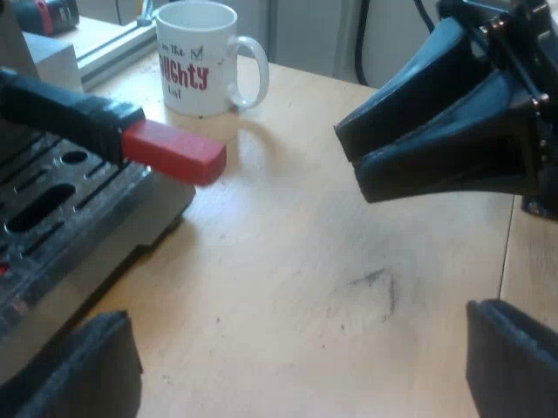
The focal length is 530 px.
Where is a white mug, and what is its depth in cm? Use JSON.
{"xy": [199, 54], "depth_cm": 51.8}
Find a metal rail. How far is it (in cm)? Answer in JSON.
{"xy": [118, 43], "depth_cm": 62.9}
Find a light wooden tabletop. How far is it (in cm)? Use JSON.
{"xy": [305, 261], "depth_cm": 41.0}
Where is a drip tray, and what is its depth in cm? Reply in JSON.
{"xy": [52, 205], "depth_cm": 36.6}
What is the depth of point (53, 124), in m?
0.285
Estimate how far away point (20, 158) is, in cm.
39.2
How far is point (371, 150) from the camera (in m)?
0.258
